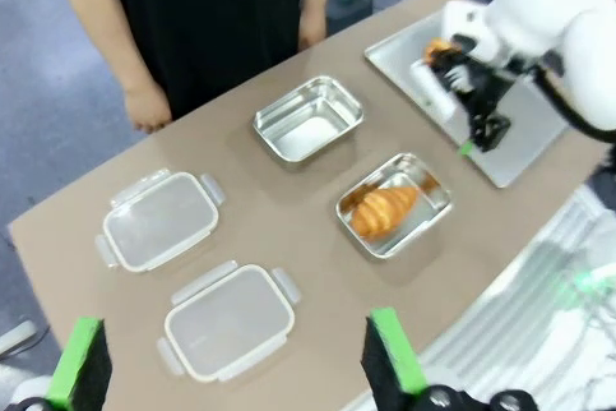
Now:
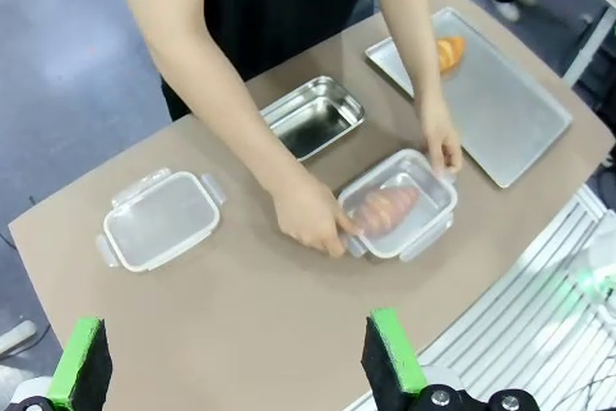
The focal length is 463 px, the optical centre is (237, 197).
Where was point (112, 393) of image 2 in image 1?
[111, 393]
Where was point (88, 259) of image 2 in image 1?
[88, 260]
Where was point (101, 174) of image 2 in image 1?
[100, 175]
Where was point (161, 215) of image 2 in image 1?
[160, 215]
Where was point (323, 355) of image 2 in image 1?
[321, 355]
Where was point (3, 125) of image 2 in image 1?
[2, 126]
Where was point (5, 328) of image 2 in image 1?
[5, 329]
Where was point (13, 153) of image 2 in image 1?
[12, 154]
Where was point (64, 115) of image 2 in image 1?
[63, 116]
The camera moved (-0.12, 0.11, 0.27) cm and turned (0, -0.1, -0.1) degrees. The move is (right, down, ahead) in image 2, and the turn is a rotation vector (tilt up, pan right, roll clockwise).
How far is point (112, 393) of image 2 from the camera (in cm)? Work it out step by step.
In image 1: (111, 393)
Lens distortion: too large to triangulate
Depth ≈ 66.7 cm
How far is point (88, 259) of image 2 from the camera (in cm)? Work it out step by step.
In image 1: (88, 260)
Lens distortion: too large to triangulate
Depth ≈ 76.9 cm
